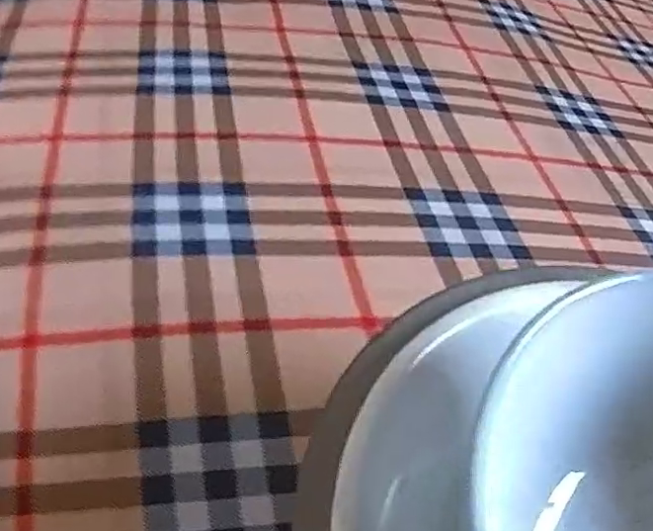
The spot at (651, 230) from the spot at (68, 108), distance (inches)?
My estimate is 10 in.

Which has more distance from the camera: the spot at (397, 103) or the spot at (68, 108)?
The spot at (397, 103) is deeper.

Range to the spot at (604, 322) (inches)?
Estimated at 6 in.

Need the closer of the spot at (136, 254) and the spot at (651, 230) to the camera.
It's the spot at (136, 254).

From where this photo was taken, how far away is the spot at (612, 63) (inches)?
Depth: 17 in.

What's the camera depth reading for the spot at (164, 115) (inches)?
Roughly 11 in from the viewpoint.

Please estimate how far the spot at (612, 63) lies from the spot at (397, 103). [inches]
The distance is about 7 in.

